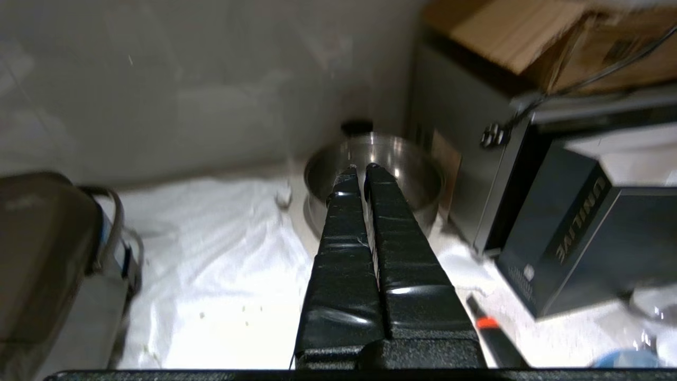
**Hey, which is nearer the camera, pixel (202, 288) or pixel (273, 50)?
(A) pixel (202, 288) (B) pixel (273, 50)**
(A)

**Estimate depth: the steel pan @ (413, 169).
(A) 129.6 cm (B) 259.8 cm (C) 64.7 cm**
(C)

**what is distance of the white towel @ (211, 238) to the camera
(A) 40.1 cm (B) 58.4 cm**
(B)

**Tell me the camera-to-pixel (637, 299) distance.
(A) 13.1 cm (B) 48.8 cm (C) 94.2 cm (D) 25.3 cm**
(B)

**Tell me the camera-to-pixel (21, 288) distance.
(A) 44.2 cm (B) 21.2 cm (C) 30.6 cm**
(C)

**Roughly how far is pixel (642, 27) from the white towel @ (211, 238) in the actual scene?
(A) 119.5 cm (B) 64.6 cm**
(B)

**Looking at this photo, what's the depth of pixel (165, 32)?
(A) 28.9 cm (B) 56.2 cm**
(B)

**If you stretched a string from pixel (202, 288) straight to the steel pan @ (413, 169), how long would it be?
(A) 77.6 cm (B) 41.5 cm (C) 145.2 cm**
(B)

